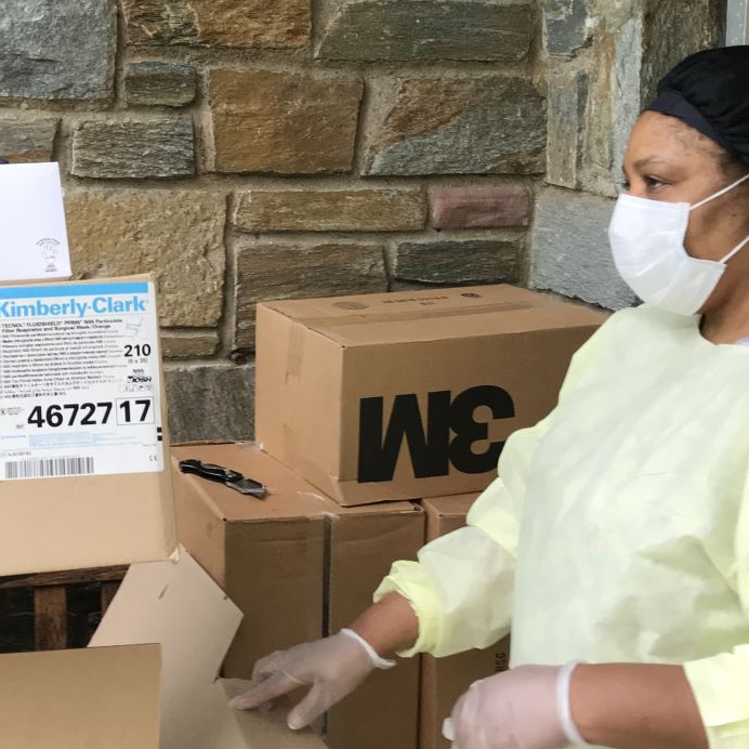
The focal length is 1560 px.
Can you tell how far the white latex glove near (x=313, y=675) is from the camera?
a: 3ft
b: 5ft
b
